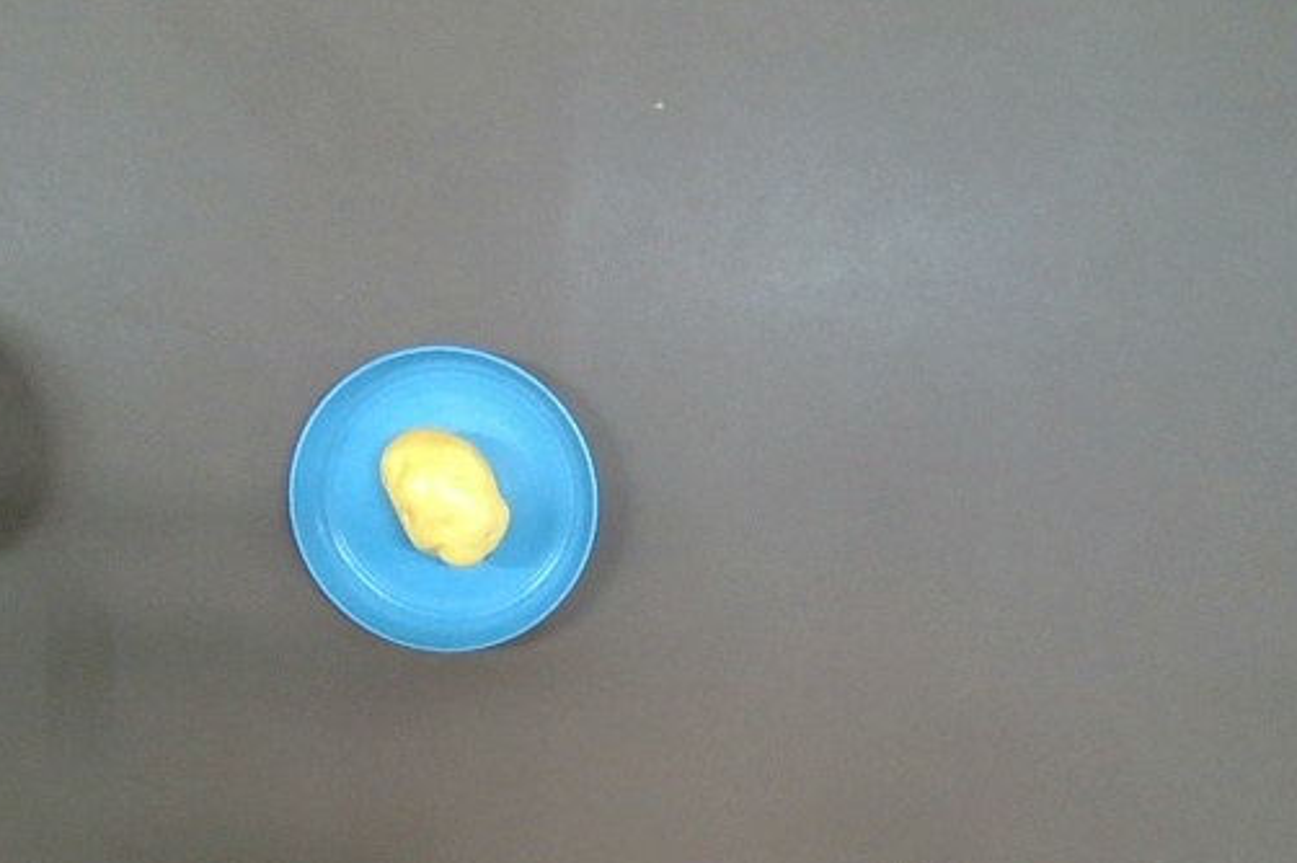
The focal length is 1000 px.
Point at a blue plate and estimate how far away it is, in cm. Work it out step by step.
Position in the image: (414, 600)
Edges: (290, 498), (598, 498)
Span in the image = 598 − 290 = 308 px
Actual span ≈ 19.9 cm
Distance from the camera = focal length × actual span / span in the image = 1000 × 19.9 / 308 = 64.6 cm
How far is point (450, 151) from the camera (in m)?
0.629
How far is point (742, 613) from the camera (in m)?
0.680
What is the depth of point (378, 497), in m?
0.655
